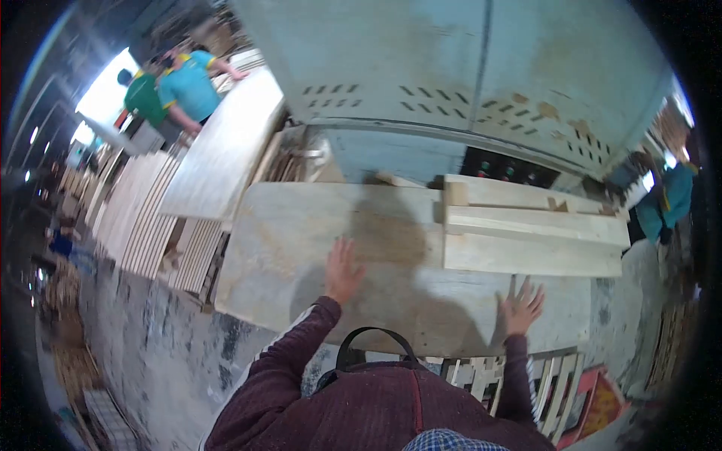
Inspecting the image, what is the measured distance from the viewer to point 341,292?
503 millimetres

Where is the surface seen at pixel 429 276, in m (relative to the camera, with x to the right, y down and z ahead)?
(0.200, 0.127, 0.578)

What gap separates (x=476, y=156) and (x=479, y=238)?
10.94 inches

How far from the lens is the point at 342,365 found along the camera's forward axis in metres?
0.403

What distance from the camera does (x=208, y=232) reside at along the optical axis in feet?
4.703

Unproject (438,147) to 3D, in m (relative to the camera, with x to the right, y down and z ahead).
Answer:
(0.268, -0.255, 0.669)

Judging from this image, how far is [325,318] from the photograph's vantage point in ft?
1.435

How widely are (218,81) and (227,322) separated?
314.7 cm

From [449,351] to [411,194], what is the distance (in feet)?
1.537

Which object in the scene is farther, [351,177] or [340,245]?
[351,177]

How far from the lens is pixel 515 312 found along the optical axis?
1.457 feet

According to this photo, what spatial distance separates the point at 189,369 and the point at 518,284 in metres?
2.459

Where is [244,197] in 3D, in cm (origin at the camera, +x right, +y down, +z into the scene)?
(-39.8, -11.2, 77.4)

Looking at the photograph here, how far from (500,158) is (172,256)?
1.835 meters

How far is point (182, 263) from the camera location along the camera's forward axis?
125.6cm

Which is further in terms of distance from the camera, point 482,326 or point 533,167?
point 533,167

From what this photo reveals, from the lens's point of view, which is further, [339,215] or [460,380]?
[460,380]

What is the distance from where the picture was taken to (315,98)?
553 mm

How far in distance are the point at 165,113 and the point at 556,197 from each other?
3.906 metres

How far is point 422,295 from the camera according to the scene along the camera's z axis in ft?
1.848

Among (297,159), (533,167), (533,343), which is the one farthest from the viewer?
(297,159)

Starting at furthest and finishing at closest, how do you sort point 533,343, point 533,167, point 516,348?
1. point 533,167
2. point 533,343
3. point 516,348

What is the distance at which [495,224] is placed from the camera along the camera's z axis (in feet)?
1.540
